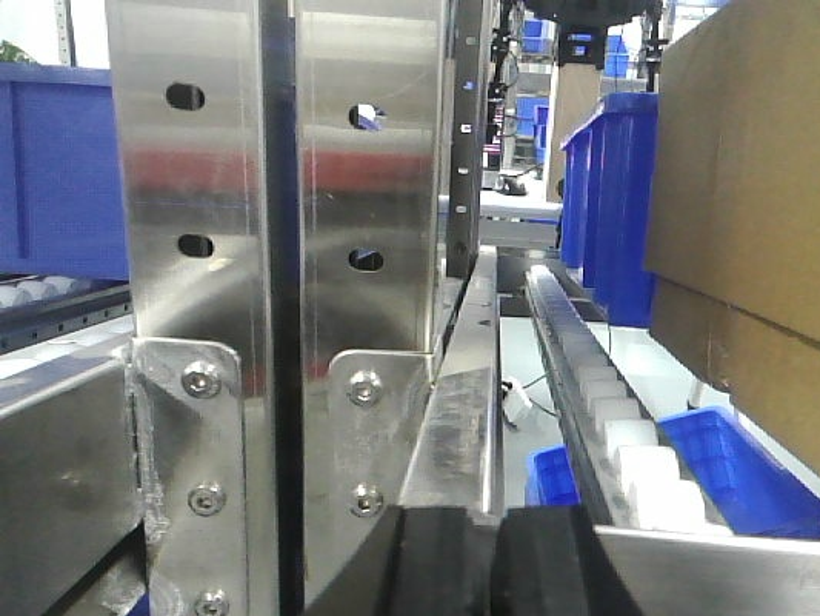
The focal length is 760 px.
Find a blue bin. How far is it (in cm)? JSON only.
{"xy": [63, 227], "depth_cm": 69.6}
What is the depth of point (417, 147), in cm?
24.5
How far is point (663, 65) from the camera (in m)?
0.56
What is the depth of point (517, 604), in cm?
7.8
